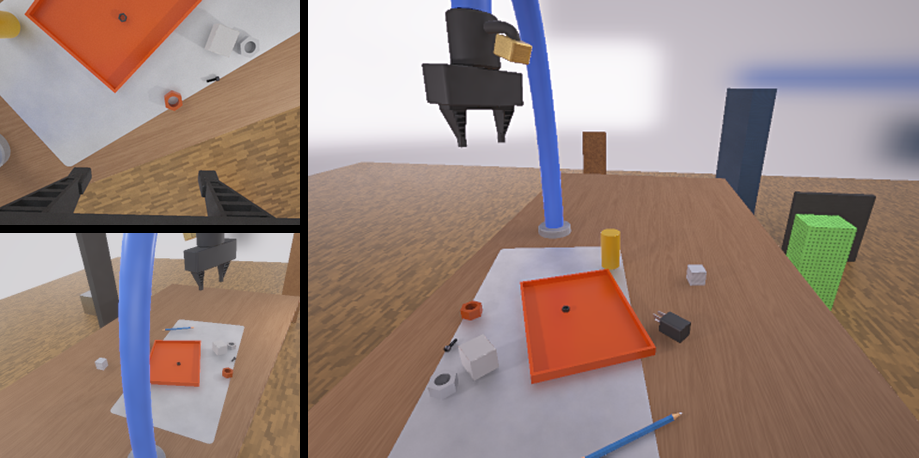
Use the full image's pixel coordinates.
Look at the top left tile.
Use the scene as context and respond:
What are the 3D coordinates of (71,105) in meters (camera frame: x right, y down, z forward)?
(-0.149, -0.014, 0.430)

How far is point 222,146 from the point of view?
52.19 inches

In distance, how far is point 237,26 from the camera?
37.2cm

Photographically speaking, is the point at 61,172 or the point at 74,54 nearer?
the point at 74,54

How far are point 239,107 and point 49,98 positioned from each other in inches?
14.35

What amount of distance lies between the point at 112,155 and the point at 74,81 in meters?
0.166

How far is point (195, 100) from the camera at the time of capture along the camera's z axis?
421 mm

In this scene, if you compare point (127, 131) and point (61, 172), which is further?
point (61, 172)

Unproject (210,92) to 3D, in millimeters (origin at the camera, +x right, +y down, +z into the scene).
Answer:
(117, -38, 414)

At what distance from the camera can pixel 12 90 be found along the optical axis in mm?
423

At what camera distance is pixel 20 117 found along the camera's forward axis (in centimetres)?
44.2

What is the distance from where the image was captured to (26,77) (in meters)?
0.414

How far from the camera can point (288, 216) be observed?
150.6cm

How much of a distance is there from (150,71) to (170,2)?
0.118 m

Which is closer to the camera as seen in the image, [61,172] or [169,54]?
[169,54]

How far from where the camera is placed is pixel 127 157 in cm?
46.8

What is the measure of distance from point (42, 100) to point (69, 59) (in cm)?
9.5
